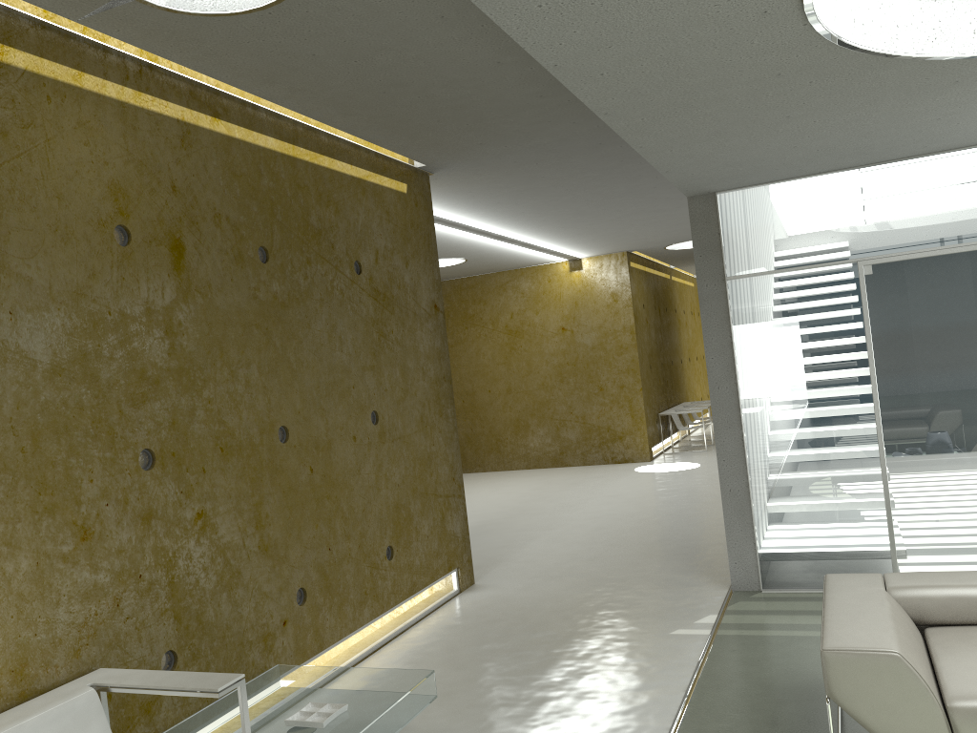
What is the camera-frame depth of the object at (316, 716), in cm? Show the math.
Edge pixels: (285, 722), (348, 705)
Real size across the line of sight ≈ 27.4 cm
Apparent size = sqrt((348 - 285)^2 + (722 - 705)^2) = 65 px
Focal length ≈ 850 px
Distance = focal length * real size / apparent size = 850 * 27.4 / 65 = 358.3 cm
